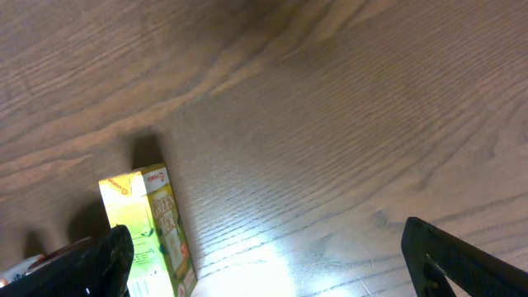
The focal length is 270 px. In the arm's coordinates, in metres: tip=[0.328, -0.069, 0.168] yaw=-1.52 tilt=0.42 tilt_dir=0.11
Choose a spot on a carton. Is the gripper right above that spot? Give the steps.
Carton: pixel (136, 192)
Spot straight below the gripper: (266, 180)
Offset right in the image ≈ -0.107 m
Offset up in the image ≈ -0.005 m
Image right, in the arm's axes = (cos(yaw), sin(yaw)) = (cos(-1.52), sin(-1.52)) = (0.051, -0.999)
Image up, in the arm's axes = (-sin(yaw), cos(yaw)) = (0.999, 0.051)
Move = offset right × image right + offset up × image up = -0.107 × (0.051, -0.999) + (-0.005) × (0.999, 0.051) = (-0.010, 0.107) m
New position = tip + move = (0.328, -0.069) + (-0.010, 0.107) = (0.318, 0.038) m
Length of the move = √((-0.010)² + 0.107²) = 0.107 m
Lined up (within 0.02 m)? 0.107 ≥ 0.02, so no
